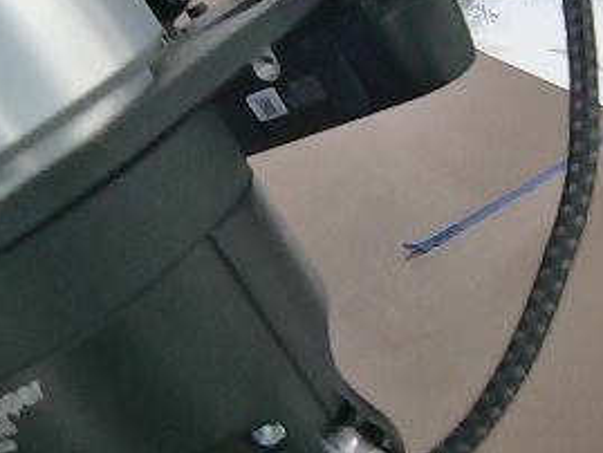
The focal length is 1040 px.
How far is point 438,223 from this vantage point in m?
0.794

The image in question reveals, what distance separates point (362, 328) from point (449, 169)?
197 mm

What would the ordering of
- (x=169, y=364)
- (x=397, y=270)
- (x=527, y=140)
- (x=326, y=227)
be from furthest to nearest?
(x=527, y=140)
(x=326, y=227)
(x=397, y=270)
(x=169, y=364)

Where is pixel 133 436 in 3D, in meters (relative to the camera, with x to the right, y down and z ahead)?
(-0.029, 0.036, 0.178)

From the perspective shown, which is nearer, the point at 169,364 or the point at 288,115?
the point at 169,364

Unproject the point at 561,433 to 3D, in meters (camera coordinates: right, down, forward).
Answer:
(0.156, 0.124, 0.611)

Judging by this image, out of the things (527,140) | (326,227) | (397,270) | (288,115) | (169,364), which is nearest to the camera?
(169,364)

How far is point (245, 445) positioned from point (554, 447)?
0.461 metres

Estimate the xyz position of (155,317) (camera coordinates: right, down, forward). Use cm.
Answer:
(-2.4, 1.5, 17.4)

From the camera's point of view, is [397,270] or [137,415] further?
[397,270]

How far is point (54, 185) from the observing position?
162 mm

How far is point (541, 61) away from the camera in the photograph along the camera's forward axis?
115.6 cm

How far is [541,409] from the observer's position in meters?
0.628

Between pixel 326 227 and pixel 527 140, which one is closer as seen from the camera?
pixel 326 227

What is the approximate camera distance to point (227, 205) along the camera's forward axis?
0.595ft

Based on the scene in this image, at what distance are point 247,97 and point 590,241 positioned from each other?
1.776 feet

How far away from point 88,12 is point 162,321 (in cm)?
5.2

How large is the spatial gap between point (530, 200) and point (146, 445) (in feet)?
2.141

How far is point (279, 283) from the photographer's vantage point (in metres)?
0.189

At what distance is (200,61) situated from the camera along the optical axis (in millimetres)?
173

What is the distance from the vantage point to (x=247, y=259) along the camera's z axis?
0.604 ft

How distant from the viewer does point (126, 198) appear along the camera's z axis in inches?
6.63

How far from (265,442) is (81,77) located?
0.231 feet
